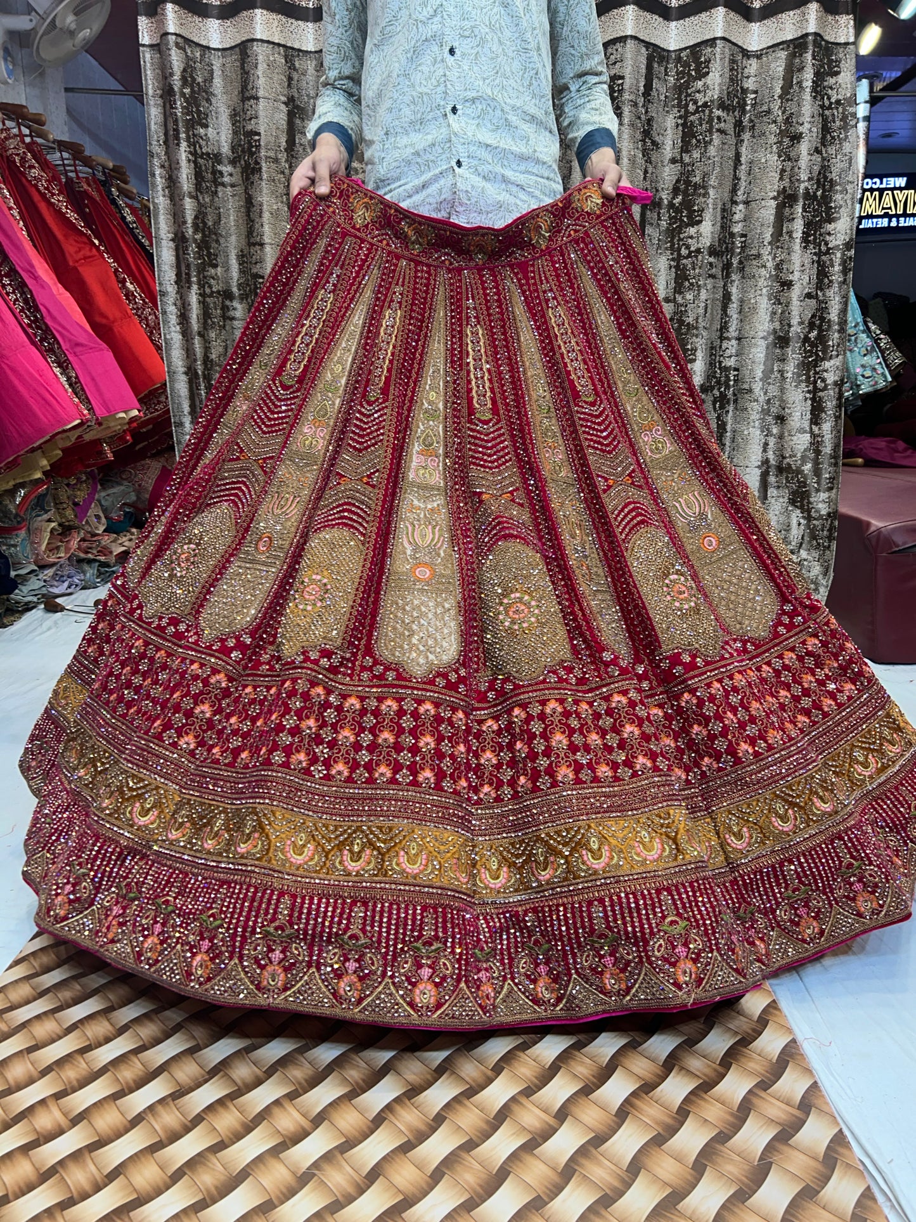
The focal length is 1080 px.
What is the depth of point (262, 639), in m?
1.475
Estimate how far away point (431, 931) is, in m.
1.321
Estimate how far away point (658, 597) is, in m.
1.521
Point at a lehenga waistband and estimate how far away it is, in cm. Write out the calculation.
Position in the image: (464, 237)
Opposite edges: (293, 222), (645, 203)
Size in the image = √((645 − 293)² + (222 − 203)²) = 353 px
True size ≈ 52.0 cm
Depth = focal length × true size ÷ size in the image = 1080 × 52.0 ÷ 353 = 159.1 cm
